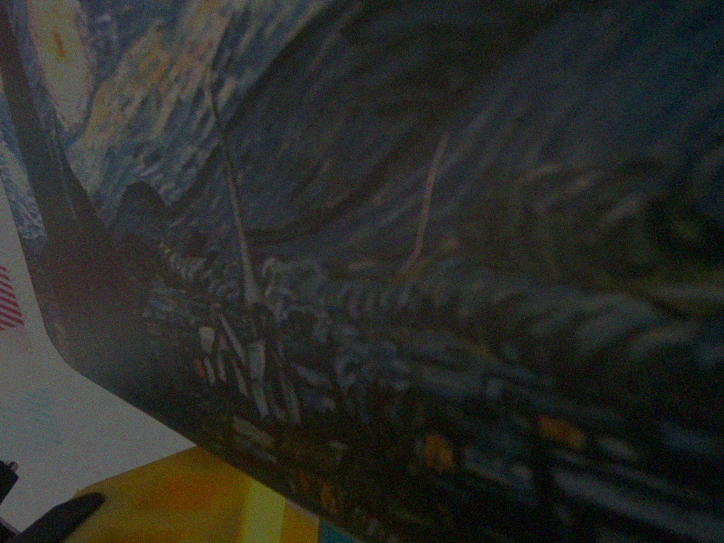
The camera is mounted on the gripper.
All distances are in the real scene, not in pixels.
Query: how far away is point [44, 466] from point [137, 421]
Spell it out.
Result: Sixteen inches
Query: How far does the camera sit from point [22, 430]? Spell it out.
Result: Twenty-three inches
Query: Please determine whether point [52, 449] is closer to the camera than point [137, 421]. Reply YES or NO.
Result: NO
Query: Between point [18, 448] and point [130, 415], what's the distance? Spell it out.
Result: Fifteen inches
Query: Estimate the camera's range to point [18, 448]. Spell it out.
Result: Twenty-three inches
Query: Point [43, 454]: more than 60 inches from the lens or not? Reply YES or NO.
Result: NO
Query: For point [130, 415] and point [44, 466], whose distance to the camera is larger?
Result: Point [44, 466]
